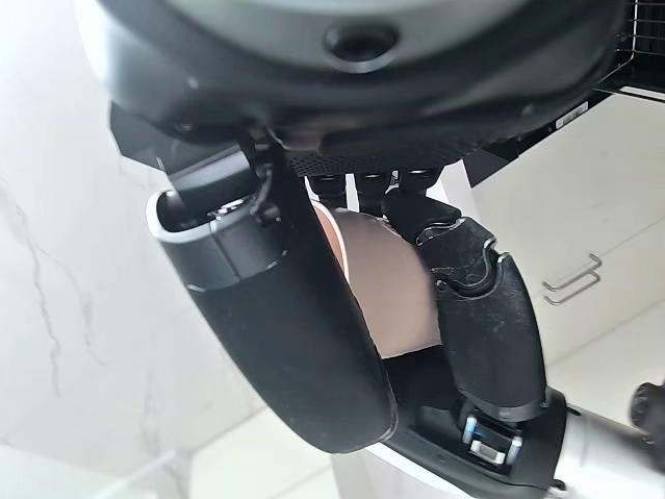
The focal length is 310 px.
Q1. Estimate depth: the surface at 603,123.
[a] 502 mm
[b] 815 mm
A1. a

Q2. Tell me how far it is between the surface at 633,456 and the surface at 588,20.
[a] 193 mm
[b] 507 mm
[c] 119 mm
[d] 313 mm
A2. a

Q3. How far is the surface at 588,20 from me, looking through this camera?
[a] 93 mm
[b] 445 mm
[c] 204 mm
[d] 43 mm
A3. d

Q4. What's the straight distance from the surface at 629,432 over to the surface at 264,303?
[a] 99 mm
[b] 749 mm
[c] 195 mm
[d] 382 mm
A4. c

